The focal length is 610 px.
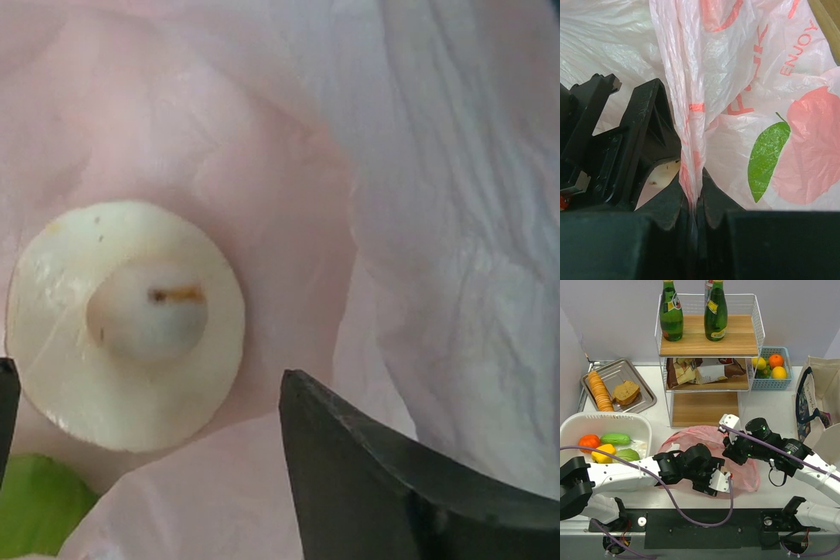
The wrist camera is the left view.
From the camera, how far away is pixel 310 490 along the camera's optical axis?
0.385 ft

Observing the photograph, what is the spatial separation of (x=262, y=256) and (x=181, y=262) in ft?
0.090

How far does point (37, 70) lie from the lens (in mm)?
216

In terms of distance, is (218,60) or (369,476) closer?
(369,476)

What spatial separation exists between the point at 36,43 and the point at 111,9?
0.102 ft

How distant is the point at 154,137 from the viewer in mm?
210

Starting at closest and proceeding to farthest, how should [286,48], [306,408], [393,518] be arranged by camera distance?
[393,518]
[306,408]
[286,48]

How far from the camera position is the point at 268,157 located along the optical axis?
0.208 meters

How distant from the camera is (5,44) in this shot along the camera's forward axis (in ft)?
0.718

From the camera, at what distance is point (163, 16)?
0.687ft

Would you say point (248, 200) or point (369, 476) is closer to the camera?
point (369, 476)

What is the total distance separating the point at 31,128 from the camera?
8.65 inches

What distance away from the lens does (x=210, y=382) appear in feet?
0.698

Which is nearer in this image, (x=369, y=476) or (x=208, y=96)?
(x=369, y=476)

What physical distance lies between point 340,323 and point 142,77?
10.8 cm

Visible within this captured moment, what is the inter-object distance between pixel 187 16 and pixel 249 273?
0.294 ft

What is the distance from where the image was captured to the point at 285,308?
212mm

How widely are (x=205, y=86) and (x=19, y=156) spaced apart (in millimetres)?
77

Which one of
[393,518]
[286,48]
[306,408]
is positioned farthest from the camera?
[286,48]

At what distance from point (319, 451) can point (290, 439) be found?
2.6 cm

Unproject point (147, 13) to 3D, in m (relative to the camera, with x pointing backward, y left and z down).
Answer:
(-0.210, 0.046, -0.092)

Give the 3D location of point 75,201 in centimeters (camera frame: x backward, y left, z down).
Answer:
(-22.0, 7.6, -2.9)

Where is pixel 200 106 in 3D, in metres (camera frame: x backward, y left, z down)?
(-0.208, 0.027, -0.058)
